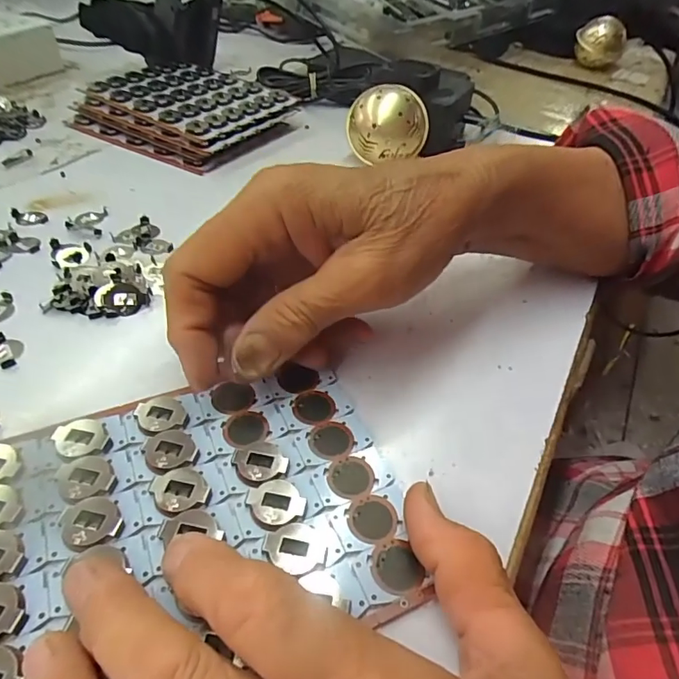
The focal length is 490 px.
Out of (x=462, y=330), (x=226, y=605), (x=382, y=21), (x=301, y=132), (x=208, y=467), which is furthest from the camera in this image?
(x=382, y=21)

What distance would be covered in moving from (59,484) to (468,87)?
1.322ft

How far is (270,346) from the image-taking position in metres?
0.193

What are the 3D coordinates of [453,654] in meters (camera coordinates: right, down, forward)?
(0.034, 0.095, 0.148)

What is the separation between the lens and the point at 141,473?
18.4 centimetres

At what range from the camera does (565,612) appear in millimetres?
221

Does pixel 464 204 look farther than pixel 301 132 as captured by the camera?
No

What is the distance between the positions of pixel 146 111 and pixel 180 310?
27.2 centimetres

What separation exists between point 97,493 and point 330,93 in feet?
1.347

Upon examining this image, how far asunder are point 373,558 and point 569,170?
0.196 m

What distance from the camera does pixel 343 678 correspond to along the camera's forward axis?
0.348 ft

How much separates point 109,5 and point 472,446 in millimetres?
494

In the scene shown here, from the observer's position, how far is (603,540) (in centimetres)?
23.3

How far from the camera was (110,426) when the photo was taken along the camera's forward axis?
0.651 ft

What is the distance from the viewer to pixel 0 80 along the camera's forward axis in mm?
447

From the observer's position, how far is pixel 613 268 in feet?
0.911

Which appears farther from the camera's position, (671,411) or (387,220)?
(671,411)

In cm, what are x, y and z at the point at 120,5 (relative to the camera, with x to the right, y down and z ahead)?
(-19.7, -30.1, 44.2)

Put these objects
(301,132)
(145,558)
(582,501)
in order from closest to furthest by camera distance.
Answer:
(145,558), (582,501), (301,132)

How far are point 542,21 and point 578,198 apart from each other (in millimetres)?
565

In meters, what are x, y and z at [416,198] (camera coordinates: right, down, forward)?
(0.029, -0.053, 0.186)

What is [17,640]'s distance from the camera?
143mm

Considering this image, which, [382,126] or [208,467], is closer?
[208,467]
